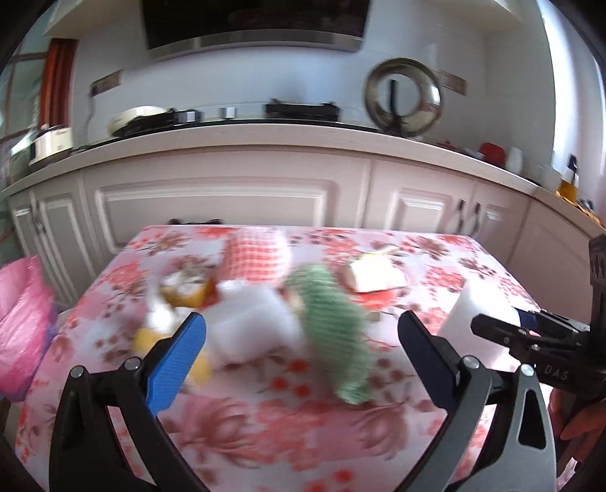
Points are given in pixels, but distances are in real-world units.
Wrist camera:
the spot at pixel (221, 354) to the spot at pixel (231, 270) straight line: 4.0 inches
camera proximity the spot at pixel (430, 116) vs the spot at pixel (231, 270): the spot at pixel (231, 270)
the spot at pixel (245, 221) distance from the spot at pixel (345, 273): 10.8 inches
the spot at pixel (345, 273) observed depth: 12.0 inches
